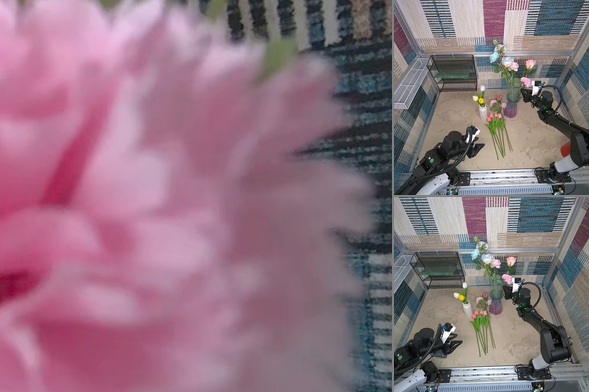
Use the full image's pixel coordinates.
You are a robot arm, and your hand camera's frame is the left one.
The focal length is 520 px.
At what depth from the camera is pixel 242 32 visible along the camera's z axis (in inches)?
14.75

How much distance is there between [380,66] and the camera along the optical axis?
0.370 metres

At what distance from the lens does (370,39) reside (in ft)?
1.193

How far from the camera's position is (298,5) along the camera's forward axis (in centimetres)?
36.0

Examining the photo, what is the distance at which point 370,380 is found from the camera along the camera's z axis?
48.1 centimetres
